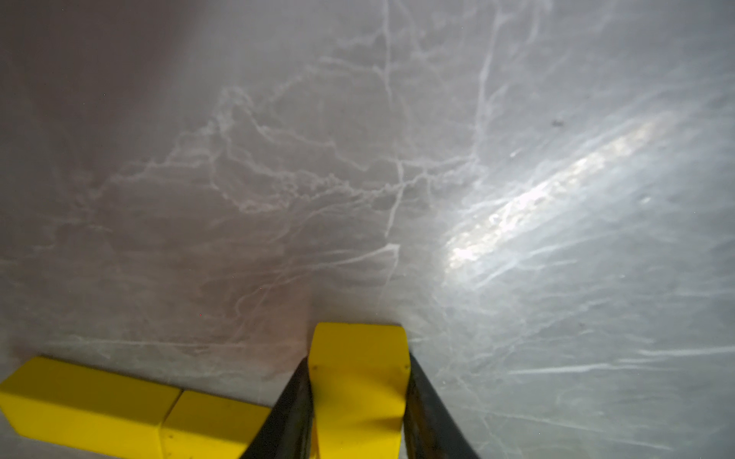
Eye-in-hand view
Distance from the claw tips to the yellow block @ x=358, y=356 is estimated at 2.0 centimeters.
